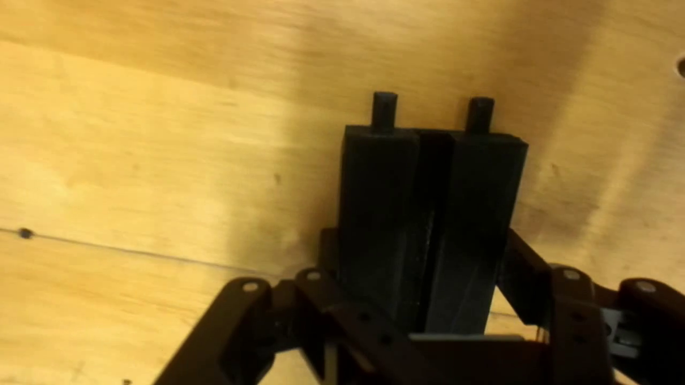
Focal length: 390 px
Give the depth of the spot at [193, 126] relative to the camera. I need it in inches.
5.9 in
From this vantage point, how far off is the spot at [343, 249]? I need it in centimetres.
14.0 cm
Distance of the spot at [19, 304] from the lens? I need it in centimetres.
17.6 cm
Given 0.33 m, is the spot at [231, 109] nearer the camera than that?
Yes
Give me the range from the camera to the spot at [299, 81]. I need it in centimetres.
14.4 cm
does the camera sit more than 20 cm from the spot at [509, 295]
No
